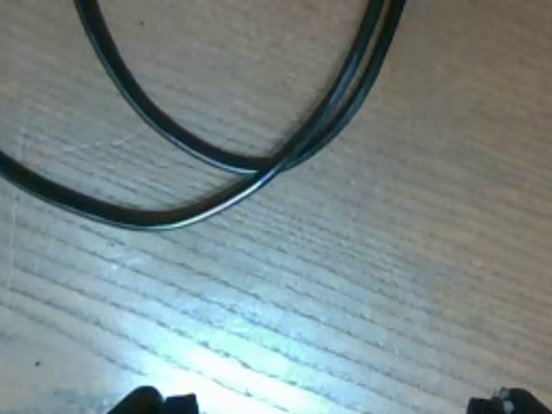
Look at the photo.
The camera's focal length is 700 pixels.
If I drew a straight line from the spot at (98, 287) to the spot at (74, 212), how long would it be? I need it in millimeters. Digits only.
27

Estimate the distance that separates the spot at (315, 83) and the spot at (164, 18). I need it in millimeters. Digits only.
51

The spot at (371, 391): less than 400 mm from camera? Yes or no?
yes

